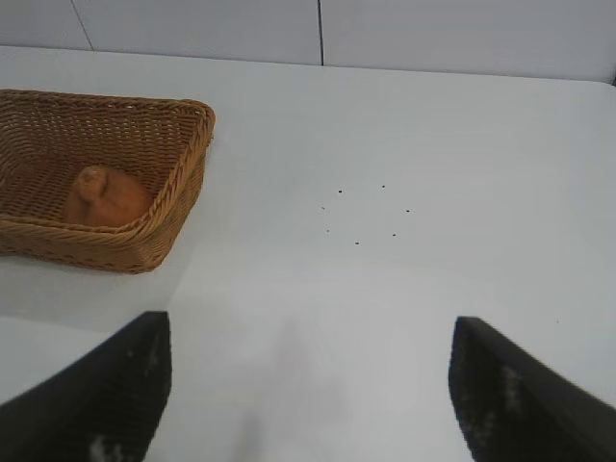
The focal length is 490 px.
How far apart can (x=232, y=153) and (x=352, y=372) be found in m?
0.306

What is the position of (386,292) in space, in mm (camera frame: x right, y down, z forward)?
(66, 63, 429)

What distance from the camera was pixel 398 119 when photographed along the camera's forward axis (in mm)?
610

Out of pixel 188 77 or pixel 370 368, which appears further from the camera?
pixel 188 77

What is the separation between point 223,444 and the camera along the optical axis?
1.135 ft

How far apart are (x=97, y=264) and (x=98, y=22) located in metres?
0.461

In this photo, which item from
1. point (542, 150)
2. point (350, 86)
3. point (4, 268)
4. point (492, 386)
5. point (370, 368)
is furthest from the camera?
point (350, 86)

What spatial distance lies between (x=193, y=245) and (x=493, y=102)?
0.411 meters

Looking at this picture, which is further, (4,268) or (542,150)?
(542,150)

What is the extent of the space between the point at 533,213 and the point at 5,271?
1.670ft

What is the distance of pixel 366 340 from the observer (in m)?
0.398

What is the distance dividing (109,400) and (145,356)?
1.6cm

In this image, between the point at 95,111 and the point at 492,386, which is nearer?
the point at 492,386

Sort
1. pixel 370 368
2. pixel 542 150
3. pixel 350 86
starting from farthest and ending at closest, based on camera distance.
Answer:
1. pixel 350 86
2. pixel 542 150
3. pixel 370 368

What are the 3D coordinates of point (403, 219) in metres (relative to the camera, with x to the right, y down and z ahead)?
(0.092, 0.000, 0.489)

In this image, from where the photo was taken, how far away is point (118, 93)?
0.686 m

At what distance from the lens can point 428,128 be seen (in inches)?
23.39

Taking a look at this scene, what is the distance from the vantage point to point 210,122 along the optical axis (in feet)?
1.587

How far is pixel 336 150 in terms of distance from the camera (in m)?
0.573

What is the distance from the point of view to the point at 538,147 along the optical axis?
21.94 inches

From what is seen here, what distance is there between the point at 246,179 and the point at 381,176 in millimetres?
148

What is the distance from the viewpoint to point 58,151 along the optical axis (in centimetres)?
56.0

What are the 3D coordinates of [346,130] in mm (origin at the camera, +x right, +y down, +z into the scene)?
(42, -109, 600)
